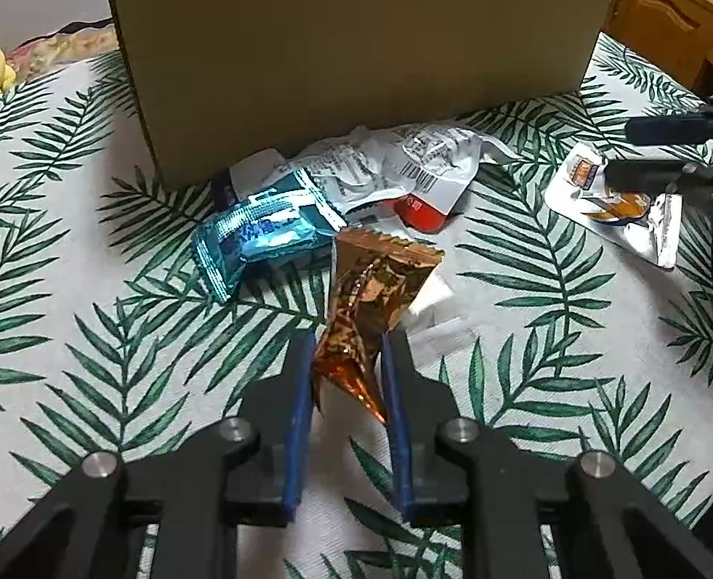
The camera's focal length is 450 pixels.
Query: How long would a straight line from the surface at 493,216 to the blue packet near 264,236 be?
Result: 11.3 cm.
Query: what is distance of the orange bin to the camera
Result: I can't tell, because I don't see any orange bin.
